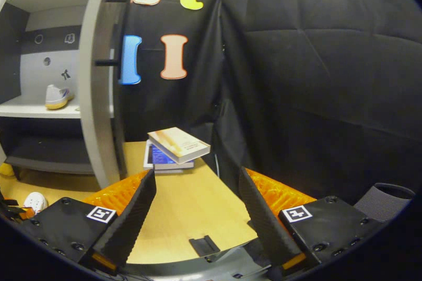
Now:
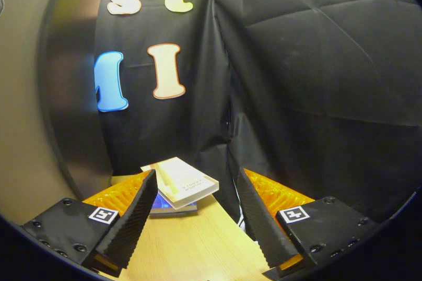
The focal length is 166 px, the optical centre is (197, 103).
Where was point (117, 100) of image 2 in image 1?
[132, 75]
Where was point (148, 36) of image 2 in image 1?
[162, 25]
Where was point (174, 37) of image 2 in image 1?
[183, 30]
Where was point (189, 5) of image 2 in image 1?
[200, 4]
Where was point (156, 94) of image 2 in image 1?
[163, 74]
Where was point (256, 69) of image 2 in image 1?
[246, 66]
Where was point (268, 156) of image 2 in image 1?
[246, 136]
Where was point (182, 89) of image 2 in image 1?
[184, 73]
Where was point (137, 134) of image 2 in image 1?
[142, 107]
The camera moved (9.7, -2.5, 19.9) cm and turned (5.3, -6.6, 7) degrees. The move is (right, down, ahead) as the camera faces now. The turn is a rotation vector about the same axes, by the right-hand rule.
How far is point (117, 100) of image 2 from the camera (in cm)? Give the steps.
In image 1: (132, 75)
Lens distortion: too large to triangulate
Depth by eye ≈ 68.3 cm
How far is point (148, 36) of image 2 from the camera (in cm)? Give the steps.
In image 1: (162, 25)
Lens distortion: too large to triangulate
Depth by eye ≈ 76.2 cm
